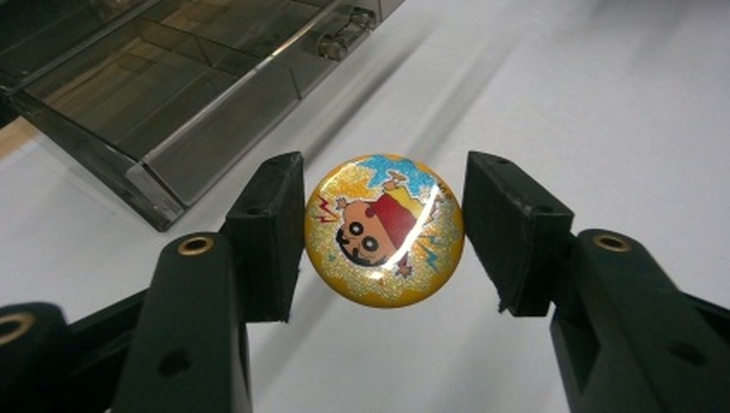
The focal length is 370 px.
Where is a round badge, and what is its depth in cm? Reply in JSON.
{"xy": [384, 224], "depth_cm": 10.0}
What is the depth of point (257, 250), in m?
0.08
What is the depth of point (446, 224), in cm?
10.1
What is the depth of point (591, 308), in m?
0.07
